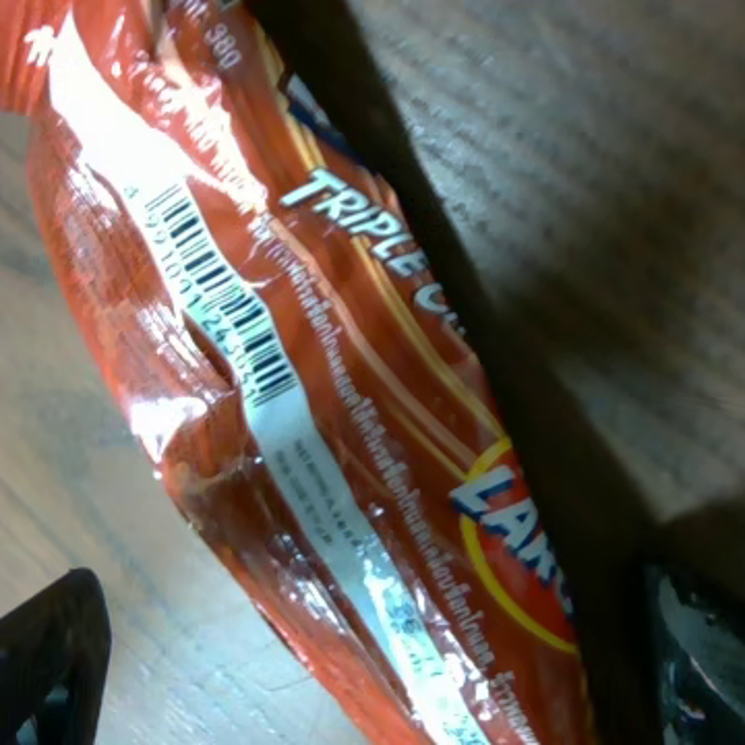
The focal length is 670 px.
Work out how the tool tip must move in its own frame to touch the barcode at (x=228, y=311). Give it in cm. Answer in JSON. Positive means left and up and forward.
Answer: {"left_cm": 1.6, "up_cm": 4.3, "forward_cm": 0.8}
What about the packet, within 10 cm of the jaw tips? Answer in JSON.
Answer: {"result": true}
